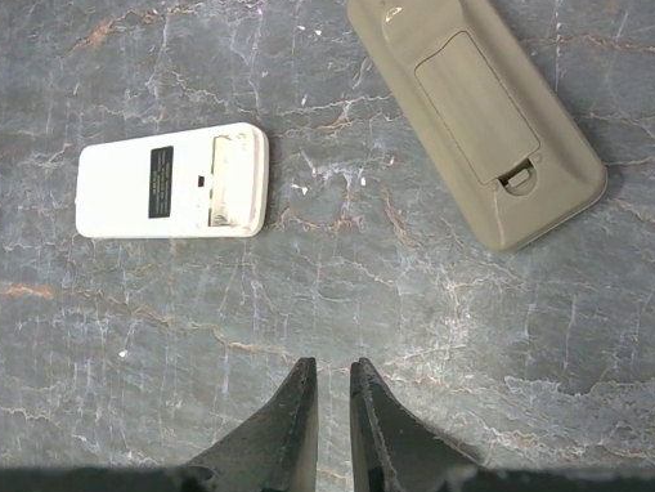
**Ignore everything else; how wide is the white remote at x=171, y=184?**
2.1in

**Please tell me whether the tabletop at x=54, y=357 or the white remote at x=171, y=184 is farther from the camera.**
the tabletop

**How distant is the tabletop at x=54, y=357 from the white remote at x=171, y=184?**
6.2in

